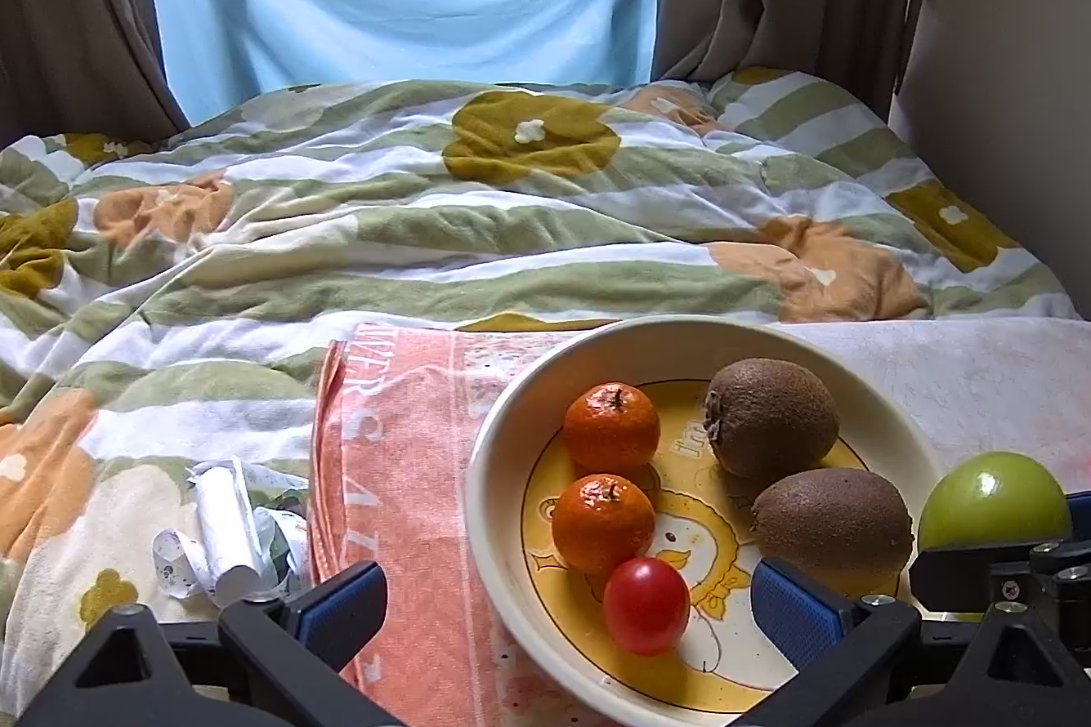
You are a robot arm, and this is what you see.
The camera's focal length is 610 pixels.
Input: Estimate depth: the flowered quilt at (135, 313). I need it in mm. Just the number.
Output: 627
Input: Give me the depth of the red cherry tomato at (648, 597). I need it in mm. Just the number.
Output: 185
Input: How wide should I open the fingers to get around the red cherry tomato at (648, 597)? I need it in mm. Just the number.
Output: 28
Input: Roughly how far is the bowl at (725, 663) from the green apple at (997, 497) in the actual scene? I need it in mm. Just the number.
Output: 111
